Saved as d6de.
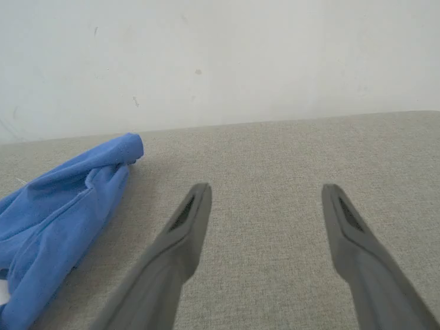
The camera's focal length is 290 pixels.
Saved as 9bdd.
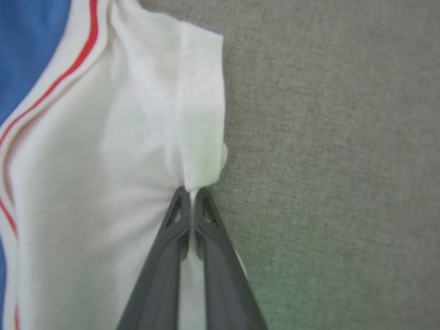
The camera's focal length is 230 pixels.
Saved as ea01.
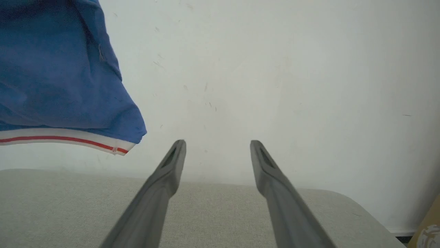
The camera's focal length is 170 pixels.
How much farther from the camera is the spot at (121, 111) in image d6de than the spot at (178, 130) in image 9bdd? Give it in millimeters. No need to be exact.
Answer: 504 millimeters
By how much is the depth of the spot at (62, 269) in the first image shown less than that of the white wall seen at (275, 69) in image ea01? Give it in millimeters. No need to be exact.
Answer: 287 millimeters
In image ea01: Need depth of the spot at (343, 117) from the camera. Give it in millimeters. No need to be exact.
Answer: 527 millimeters
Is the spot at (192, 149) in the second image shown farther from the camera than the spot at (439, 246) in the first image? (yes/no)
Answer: No
